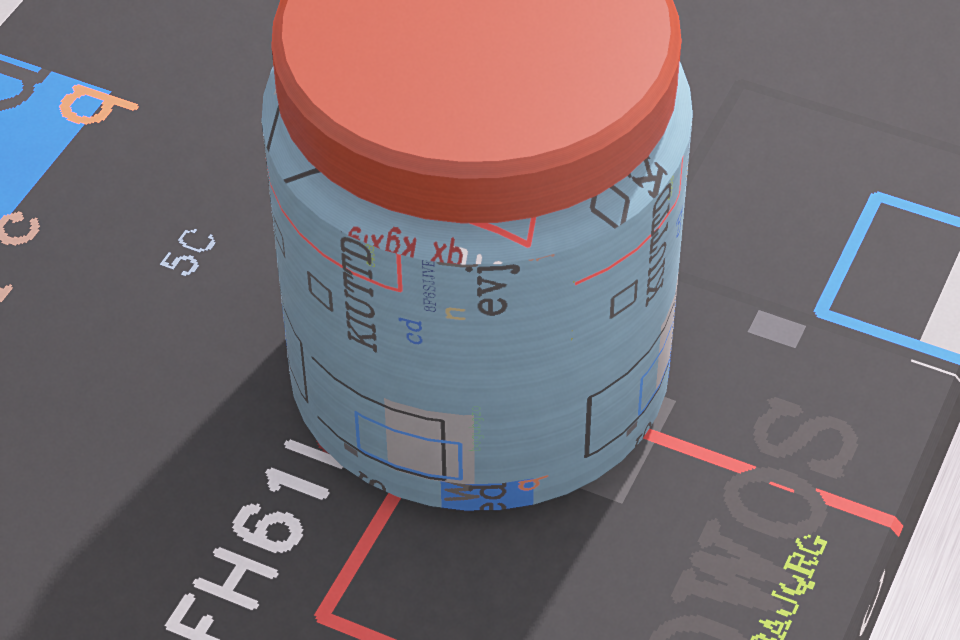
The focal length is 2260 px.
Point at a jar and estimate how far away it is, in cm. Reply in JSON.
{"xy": [477, 235], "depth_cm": 39.0}
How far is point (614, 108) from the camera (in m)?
0.387
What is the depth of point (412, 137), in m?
0.382
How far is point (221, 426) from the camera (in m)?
0.467
